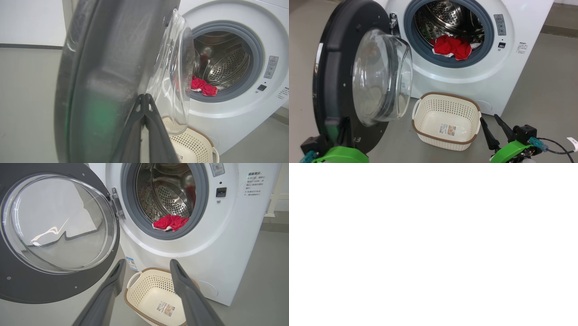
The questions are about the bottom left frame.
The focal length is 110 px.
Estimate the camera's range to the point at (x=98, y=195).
About 16.6 inches from the camera.

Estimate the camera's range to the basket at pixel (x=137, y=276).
About 23.3 inches from the camera.

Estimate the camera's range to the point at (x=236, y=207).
About 10.4 inches from the camera.

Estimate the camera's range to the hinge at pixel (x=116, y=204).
About 20.6 inches from the camera.

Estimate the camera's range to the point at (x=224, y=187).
About 10.6 inches from the camera.

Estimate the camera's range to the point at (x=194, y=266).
About 17.7 inches from the camera.

